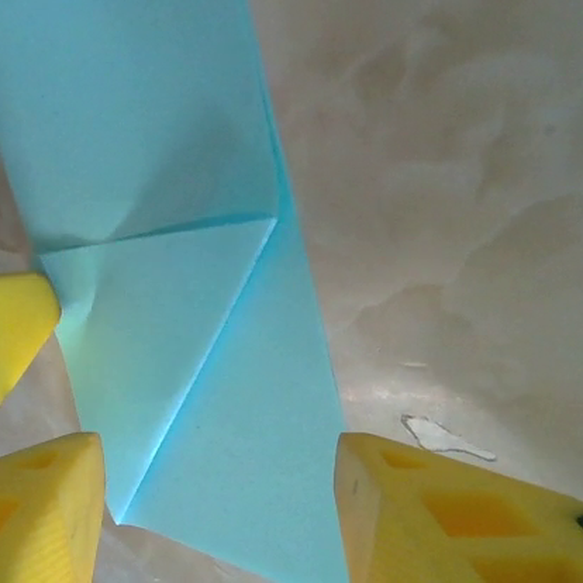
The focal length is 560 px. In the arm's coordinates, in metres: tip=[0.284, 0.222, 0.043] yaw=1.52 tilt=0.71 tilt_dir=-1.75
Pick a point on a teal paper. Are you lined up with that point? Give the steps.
Teal paper: at (102, 19)
Going straight down, the gripper lands at: (323, 372)
Offset right in the picture: about -0.063 m
Offset up in the picture: about 0.070 m
Picture right, in the arm's axes = (cos(yaw), sin(yaw)) = (cos(1.52), sin(1.52)) = (0.051, 0.999)
Picture up, in the arm's axes = (-sin(yaw), cos(yaw)) = (-0.999, 0.051)
Move = offset right * picture right + offset up * picture up = -0.063 * (0.051, 0.999) + 0.070 * (-0.999, 0.051) = (-0.073, -0.059) m
New position = tip + move = (0.284, 0.222) + (-0.073, -0.059) = (0.211, 0.163) m
Distance to move = sqrt((-0.073)^2 + (-0.059)^2) = 0.094 m
Lined up (within 0.02 m)? 0.094 >= 0.02, so no
